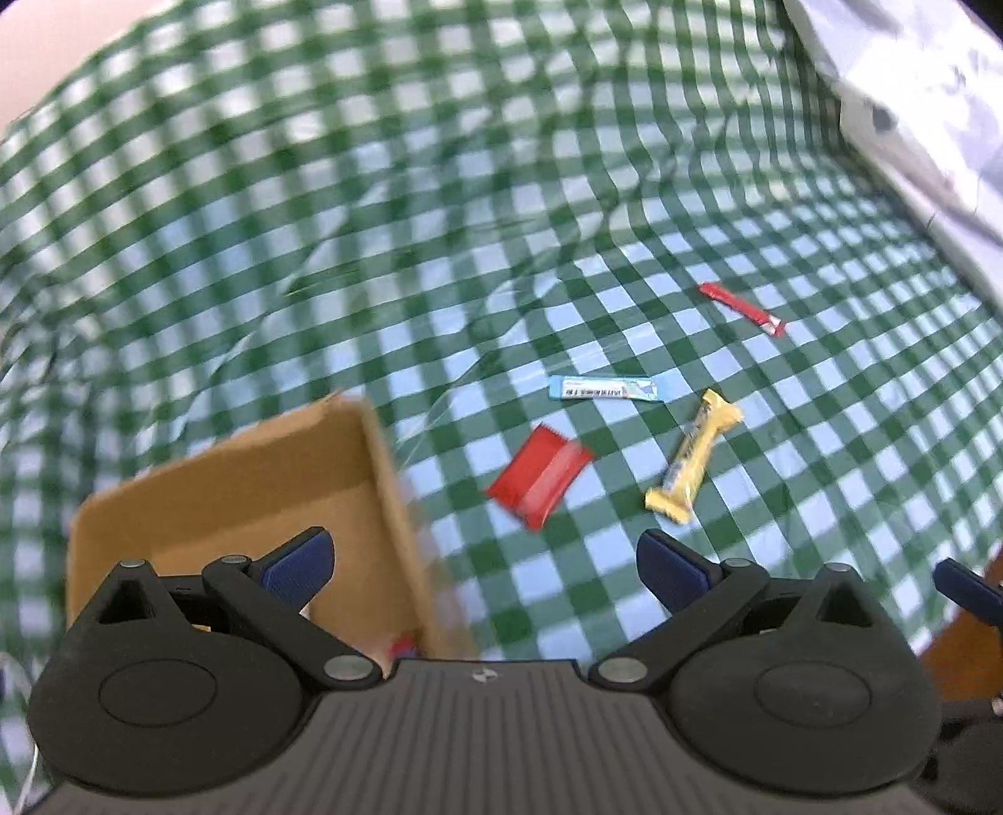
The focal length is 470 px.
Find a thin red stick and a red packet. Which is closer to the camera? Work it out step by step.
Thin red stick: pixel (741, 309), depth ~ 42.5 cm
Red packet: pixel (541, 475), depth ~ 36.6 cm
Compare the depths: 36.6 < 42.5
Closer to the camera: red packet
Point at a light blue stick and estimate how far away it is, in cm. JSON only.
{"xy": [603, 387], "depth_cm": 40.4}
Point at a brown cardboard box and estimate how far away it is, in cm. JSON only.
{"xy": [264, 496], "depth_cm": 32.8}
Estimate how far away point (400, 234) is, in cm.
44.2
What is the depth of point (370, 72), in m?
0.369
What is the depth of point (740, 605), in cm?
7.3
